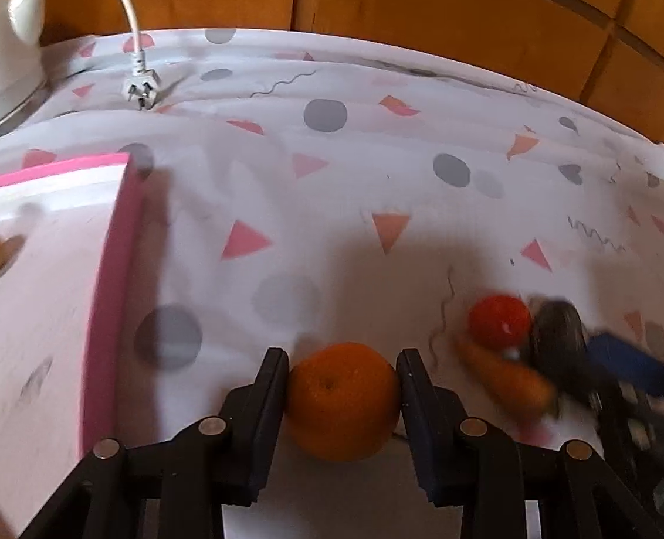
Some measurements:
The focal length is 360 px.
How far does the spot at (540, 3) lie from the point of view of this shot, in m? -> 0.274 m or so.
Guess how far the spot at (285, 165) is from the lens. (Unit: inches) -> Roughly 8.5 in.
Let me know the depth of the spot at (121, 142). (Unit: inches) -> 7.5 in from the camera.
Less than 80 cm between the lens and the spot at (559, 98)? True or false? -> True
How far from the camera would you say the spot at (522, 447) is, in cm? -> Roughly 7.1 cm from the viewpoint.
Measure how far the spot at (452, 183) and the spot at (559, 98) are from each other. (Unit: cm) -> Estimated: 28.1 cm.
